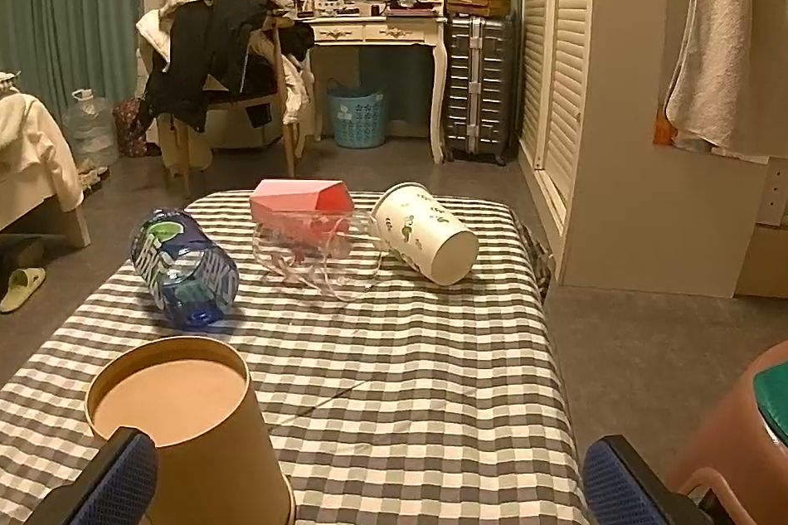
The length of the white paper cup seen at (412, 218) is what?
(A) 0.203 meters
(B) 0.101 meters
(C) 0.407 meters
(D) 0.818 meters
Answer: B
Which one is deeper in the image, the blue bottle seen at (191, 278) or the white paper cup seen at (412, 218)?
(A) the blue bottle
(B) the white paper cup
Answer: B
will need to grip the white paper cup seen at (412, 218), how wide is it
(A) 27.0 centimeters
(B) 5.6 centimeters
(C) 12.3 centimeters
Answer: B
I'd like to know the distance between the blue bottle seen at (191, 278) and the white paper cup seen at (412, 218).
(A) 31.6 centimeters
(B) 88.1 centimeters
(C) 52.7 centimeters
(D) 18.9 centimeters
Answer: D
